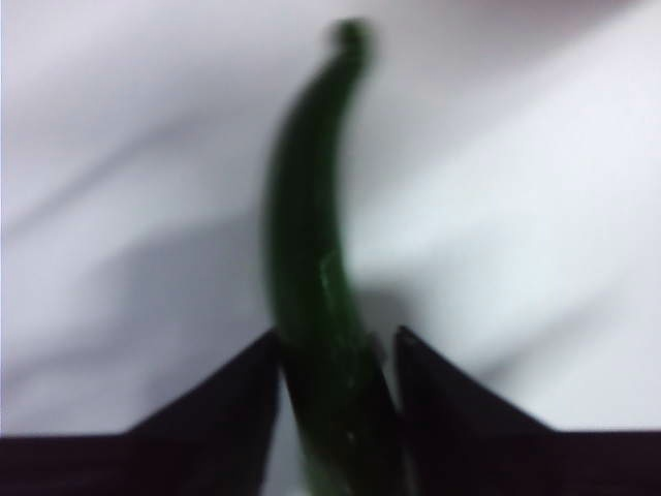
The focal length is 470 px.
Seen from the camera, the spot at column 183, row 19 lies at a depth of 13.5 cm.
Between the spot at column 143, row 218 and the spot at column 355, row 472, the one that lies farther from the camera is the spot at column 143, row 218.
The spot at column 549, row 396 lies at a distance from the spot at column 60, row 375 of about 14.4 cm.
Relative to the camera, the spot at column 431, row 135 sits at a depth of 14.1 cm.
